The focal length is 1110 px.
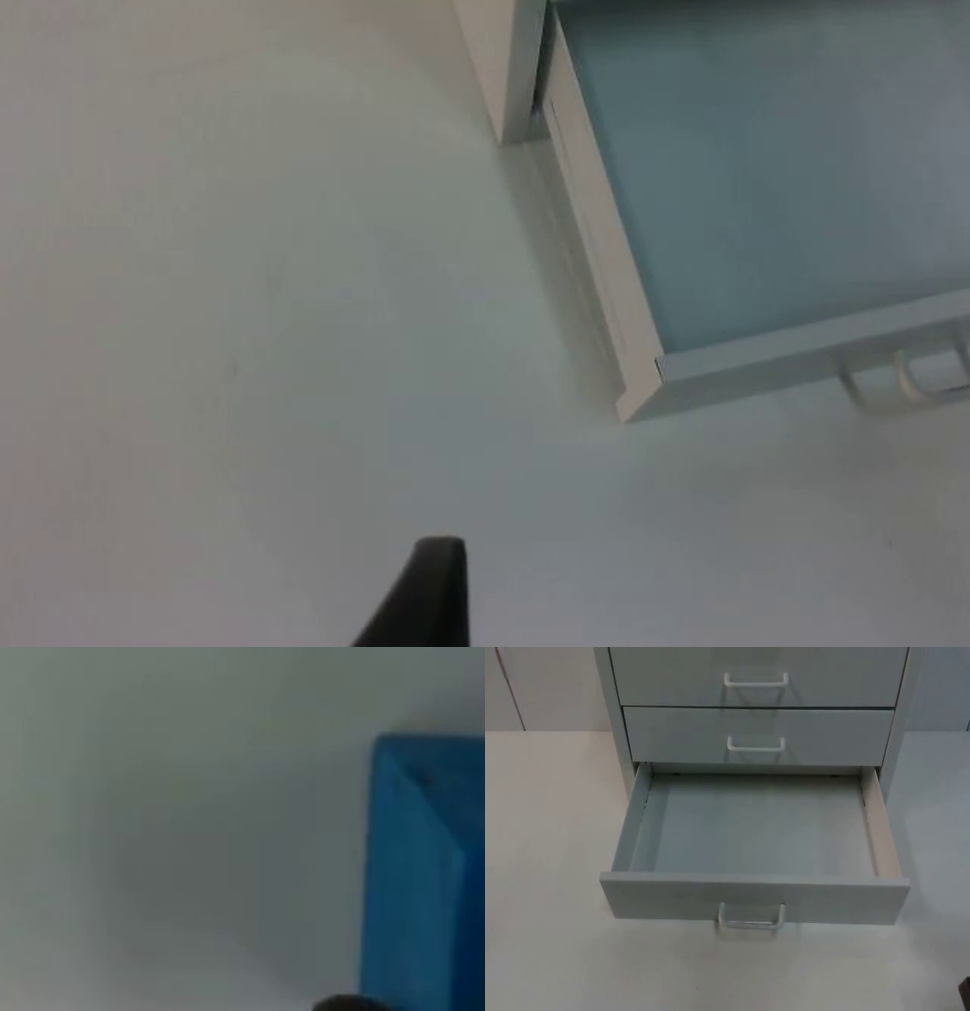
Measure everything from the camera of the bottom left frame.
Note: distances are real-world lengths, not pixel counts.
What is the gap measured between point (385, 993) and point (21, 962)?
1.91 inches

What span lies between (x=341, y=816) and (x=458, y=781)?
2.7 centimetres

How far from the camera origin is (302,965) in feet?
0.47

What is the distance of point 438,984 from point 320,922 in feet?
0.15

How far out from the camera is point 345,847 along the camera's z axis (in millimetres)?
141

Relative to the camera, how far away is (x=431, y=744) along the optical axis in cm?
13.4

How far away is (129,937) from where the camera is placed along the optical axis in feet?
0.47

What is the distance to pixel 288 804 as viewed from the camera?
0.14 meters

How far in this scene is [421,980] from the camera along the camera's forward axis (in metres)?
0.10

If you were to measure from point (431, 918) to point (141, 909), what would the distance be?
5.0cm

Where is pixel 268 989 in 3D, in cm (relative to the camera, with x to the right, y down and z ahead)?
(0.3, 2.1, 14.5)

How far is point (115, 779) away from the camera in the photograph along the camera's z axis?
13.8cm

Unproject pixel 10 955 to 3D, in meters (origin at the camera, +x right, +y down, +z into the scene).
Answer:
(-0.030, 0.016, 0.143)

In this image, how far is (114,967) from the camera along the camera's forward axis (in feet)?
0.47

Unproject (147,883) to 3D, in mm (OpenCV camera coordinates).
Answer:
(-12, 7, 142)

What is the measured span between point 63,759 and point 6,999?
1.28 inches

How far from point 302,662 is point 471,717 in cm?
2.2

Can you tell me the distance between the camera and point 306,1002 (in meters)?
0.15
